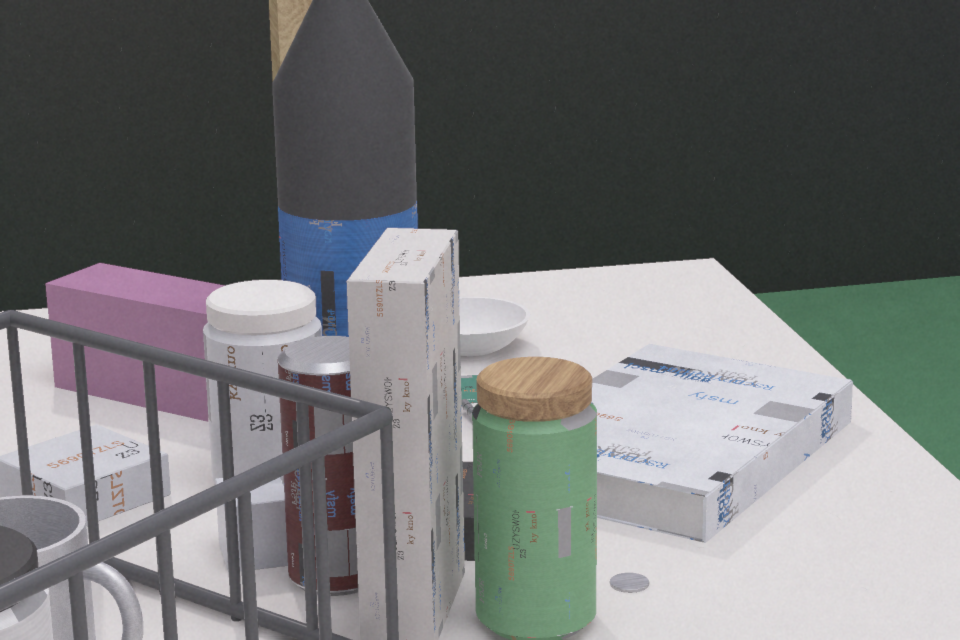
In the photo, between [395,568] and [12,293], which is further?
[12,293]

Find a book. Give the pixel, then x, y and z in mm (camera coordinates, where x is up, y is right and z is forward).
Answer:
[704, 436], at (-71, 137, 1229)

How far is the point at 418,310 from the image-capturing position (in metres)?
0.974

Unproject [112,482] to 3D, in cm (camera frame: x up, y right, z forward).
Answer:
(-9.6, -21.8, 119.5)

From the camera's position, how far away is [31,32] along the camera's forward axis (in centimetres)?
359.3

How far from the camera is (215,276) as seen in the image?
12.493ft

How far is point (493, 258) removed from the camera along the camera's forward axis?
154.50 inches

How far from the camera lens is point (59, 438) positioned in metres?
1.247

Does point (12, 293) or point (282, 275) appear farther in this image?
point (12, 293)

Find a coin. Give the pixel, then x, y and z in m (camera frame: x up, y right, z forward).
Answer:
(629, 582), at (-0.143, 0.082, 1.101)

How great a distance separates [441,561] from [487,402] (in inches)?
3.71

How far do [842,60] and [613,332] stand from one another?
2.583m

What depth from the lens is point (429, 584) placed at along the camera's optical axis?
1020mm

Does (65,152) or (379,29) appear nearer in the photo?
(379,29)

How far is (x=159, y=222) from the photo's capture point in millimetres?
3751

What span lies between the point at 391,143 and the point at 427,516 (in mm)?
309

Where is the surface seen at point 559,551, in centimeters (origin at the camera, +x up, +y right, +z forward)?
(-11.7, 4.0, 102.0)

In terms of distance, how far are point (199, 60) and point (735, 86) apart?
3.414 feet

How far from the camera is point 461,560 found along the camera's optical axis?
3.629 ft
